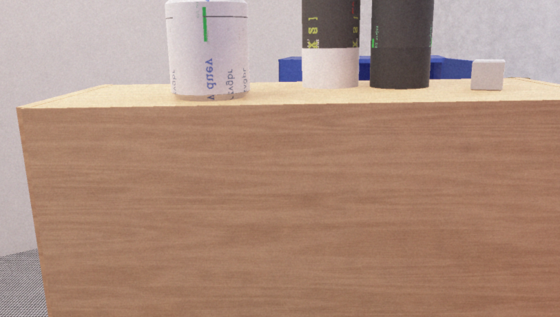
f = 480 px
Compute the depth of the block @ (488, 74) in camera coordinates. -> 44.1 centimeters
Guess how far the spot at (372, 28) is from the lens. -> 48.1 centimeters
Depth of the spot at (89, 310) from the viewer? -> 42.8 centimeters
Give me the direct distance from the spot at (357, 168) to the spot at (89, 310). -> 27.0 centimeters
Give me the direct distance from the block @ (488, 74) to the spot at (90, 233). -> 38.3 centimeters
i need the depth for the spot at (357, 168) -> 39.3 centimeters
